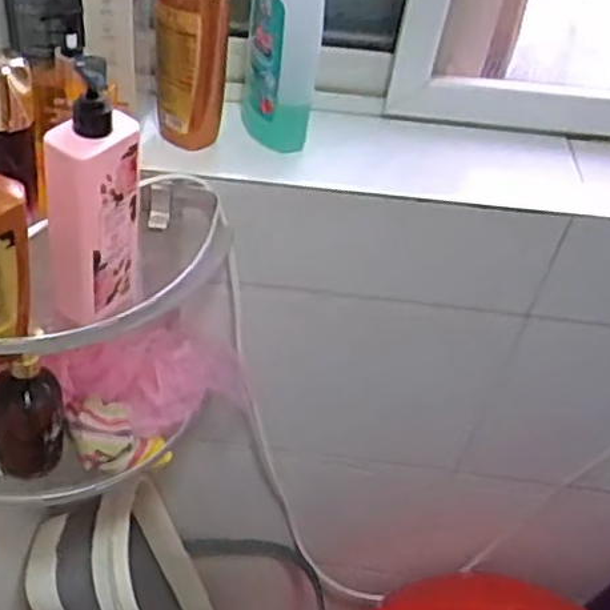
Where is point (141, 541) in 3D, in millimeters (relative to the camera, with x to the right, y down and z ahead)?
(-267, 387, 1242)

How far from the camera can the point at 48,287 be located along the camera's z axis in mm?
694

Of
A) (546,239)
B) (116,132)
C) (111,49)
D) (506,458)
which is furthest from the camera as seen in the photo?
(506,458)

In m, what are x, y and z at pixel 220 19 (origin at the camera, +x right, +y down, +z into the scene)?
(-0.082, -0.266, 0.763)

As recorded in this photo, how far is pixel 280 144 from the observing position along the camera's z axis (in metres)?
0.879

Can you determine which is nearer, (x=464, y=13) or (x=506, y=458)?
(x=464, y=13)

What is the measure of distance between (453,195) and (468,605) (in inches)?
23.31

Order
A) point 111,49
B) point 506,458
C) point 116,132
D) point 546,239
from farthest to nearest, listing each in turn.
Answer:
point 506,458 → point 546,239 → point 111,49 → point 116,132

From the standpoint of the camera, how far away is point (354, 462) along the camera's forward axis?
1.174 metres

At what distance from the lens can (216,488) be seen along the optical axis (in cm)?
119.7

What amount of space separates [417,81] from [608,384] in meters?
0.438

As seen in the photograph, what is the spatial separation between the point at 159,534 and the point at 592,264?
2.513 ft

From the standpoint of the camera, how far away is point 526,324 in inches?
37.79

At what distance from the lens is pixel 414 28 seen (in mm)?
882

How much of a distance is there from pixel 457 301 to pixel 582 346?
157 millimetres

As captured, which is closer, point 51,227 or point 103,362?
point 51,227

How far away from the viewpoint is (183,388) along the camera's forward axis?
0.871 metres

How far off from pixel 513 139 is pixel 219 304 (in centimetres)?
38.0

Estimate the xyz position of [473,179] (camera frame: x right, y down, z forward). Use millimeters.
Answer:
(193, -145, 977)

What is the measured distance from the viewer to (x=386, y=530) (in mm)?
1267

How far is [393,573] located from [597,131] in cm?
75.0

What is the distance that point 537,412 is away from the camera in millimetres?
1055

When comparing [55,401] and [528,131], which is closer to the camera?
[55,401]
